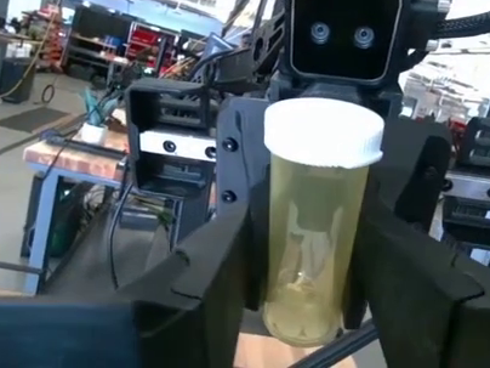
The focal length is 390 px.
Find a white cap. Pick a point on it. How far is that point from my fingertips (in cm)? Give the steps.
Where the fingertips would meet: pixel (309, 221), depth ≈ 11.0 cm
White cap: pixel (323, 131), depth ≈ 8.6 cm
Ahead = object depth − fingertip depth = 8.6 − 11.0 = -2.4 cm
Right of the fingertips ≈ 0.1 cm
Down from the fingertips ≈ -2.4 cm
Distance = √(ahead² + right² + down²) = √((-2.4)² + 0.1² + (-2.4)²) = 3.4 cm
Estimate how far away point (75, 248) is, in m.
2.167
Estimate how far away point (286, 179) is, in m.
0.089
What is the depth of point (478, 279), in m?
0.065
